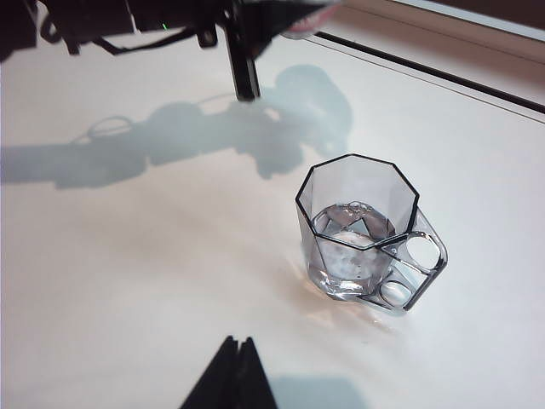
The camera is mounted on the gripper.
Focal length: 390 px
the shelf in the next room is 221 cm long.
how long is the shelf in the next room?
the shelf in the next room is 221 cm long.
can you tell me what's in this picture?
a clear, angular mug with a handle sits on a white surface, with dark robot parts and their shadow at the top left and a black gripper tip at the bottom.
Pixel (390,15) and pixel (36,242): which is further from the camera?
pixel (390,15)
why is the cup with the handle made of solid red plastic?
it isn't red, the cup is clear and see-through.
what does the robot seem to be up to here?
it looks like a robot arm is reaching around a clear mug on a white table, maybe to pick it up.
What distance is there between pixel (360,244) and pixel (200,345)?
approximately 6.4 in
